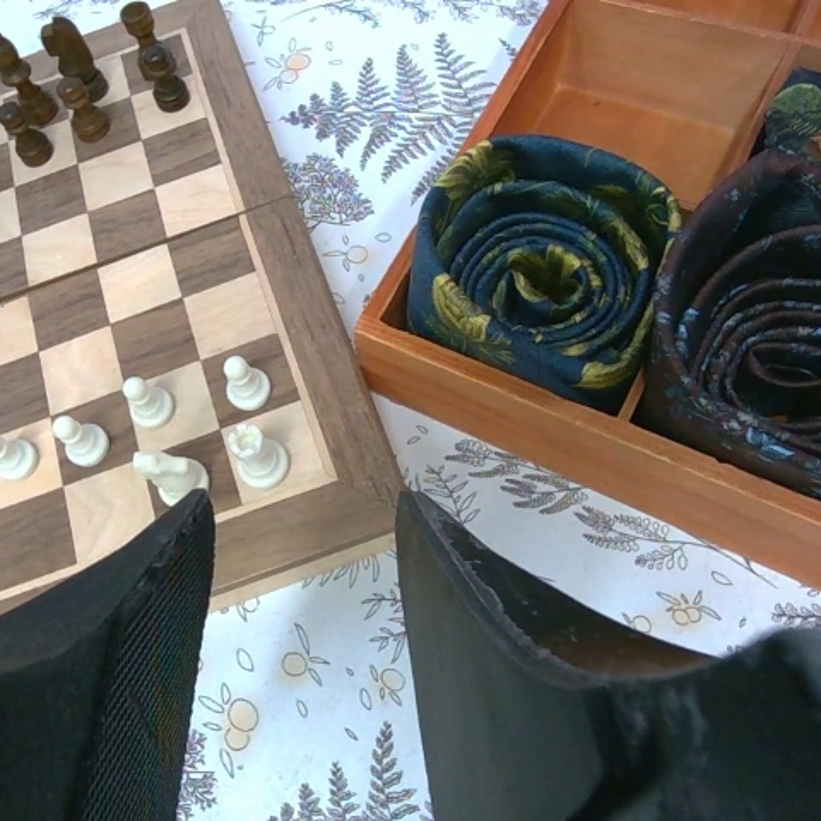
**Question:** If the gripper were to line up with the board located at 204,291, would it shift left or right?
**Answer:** left

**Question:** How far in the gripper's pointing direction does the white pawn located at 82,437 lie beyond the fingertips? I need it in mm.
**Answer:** 83 mm

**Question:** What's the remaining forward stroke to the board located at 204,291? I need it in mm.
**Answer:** 143 mm

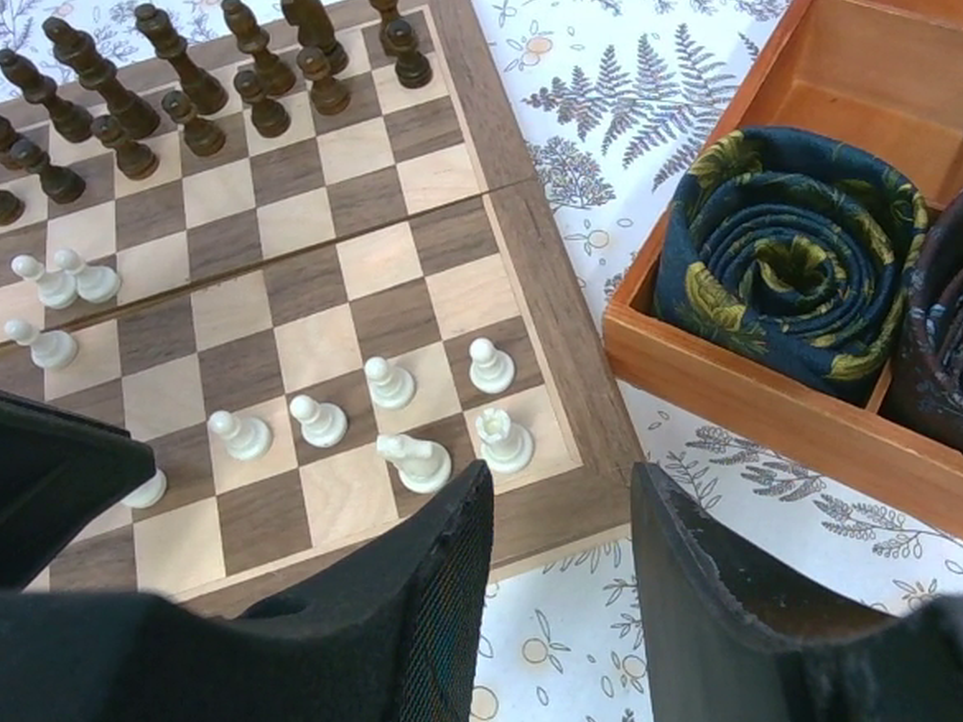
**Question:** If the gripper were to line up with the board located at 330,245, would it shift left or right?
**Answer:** left

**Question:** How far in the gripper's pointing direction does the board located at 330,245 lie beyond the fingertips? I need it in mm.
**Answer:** 147 mm

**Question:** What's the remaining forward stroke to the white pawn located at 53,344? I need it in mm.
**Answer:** 106 mm

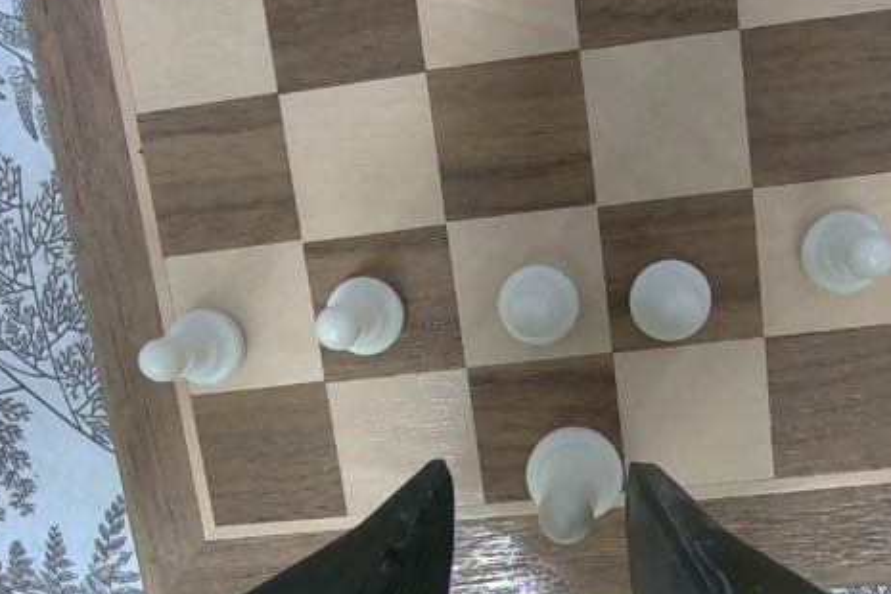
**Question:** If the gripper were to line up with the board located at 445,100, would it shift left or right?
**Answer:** left

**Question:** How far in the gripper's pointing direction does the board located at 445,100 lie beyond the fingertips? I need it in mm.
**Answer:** 66 mm

